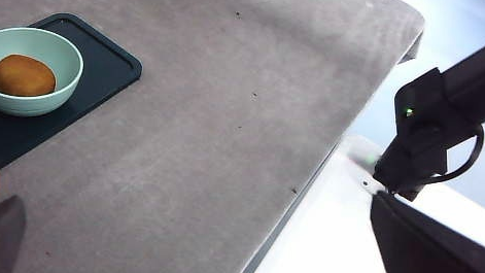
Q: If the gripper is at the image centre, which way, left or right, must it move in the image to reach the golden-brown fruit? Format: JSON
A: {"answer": "left"}
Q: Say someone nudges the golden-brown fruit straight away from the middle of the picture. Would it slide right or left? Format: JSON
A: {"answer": "left"}
